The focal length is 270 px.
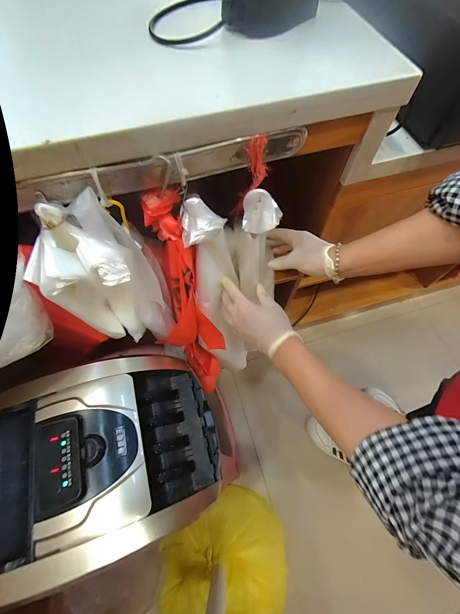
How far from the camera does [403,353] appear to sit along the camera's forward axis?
102.1 cm

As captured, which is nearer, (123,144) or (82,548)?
(123,144)

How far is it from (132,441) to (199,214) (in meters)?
0.303

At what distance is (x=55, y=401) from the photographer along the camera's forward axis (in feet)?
1.201

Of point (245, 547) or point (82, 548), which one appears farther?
point (245, 547)

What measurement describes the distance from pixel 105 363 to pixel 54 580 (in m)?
0.232

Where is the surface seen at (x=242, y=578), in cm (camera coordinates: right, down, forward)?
(3.3, 70.1, 69.8)

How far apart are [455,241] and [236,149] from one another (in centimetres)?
26.4

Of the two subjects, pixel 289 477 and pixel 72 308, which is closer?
pixel 72 308

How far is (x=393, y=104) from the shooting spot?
0.286 m

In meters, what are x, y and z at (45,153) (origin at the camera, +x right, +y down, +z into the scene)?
(-0.161, -0.135, 0.236)

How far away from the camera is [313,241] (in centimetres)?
40.8

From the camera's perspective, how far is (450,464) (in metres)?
0.201

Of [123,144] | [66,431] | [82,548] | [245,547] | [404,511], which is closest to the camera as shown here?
[404,511]

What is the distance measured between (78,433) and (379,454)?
34.1 centimetres

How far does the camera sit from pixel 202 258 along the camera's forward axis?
399 millimetres

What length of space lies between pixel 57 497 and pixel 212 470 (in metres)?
0.210

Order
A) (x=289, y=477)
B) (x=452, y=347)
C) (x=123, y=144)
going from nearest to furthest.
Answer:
(x=123, y=144) < (x=289, y=477) < (x=452, y=347)

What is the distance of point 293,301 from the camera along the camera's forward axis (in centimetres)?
99.1

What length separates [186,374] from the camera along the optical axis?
0.496 m

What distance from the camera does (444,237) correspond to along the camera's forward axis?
0.306 meters

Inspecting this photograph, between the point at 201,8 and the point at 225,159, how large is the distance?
232 millimetres

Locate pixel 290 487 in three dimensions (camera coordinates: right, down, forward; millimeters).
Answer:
(190, 568, 848)
